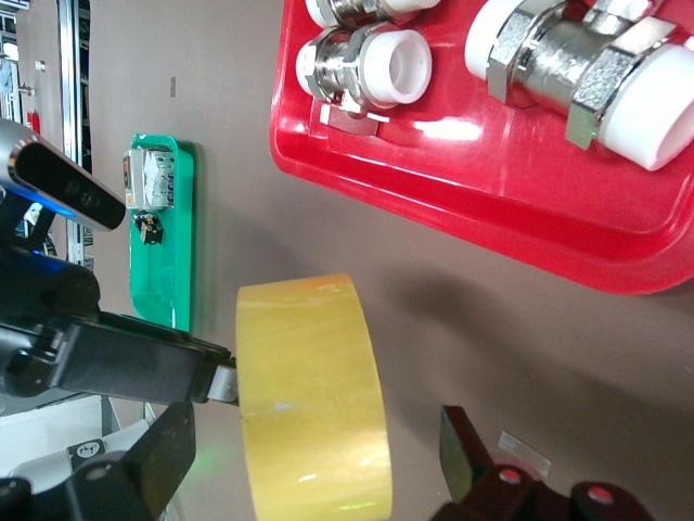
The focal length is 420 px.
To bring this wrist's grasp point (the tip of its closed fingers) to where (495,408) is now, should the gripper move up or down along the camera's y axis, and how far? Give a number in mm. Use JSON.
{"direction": "down", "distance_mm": 29}

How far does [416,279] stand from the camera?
0.963 ft

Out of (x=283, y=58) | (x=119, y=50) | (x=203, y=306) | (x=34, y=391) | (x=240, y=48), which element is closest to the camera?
(x=34, y=391)

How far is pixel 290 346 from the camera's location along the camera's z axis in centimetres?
16.7

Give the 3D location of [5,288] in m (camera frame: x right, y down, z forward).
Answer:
(-0.164, 0.012, 0.198)

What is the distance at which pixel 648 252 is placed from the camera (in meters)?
0.164

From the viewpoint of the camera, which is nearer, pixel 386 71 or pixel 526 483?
pixel 526 483

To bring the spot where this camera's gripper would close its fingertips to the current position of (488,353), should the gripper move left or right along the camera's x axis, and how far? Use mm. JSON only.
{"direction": "right", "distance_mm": 95}

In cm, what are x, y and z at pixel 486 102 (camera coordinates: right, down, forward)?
(7.9, -9.3, 24.2)

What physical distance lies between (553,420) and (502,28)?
0.197 meters

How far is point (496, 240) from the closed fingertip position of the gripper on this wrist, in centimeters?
12.0

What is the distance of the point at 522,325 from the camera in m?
0.236

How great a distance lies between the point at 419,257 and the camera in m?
0.291

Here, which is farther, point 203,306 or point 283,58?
point 203,306

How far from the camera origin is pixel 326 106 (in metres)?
0.280

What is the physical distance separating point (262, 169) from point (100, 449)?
686 mm

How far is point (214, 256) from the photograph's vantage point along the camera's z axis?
56.4 centimetres

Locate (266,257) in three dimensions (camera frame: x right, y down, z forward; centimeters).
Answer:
(-9.1, -0.5, 45.6)

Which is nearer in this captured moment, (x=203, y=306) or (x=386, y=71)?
(x=386, y=71)

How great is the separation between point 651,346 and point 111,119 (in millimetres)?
1126

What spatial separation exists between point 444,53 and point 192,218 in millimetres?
461

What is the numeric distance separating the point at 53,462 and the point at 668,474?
927 millimetres

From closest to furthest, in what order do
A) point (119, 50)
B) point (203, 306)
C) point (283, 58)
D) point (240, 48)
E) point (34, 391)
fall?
point (34, 391), point (283, 58), point (240, 48), point (203, 306), point (119, 50)

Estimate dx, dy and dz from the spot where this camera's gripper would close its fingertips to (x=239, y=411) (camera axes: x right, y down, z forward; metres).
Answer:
(-0.132, 0.133, 0.374)

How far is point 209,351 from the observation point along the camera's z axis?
0.237 meters

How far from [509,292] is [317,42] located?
0.677 feet

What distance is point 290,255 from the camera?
41.9 centimetres
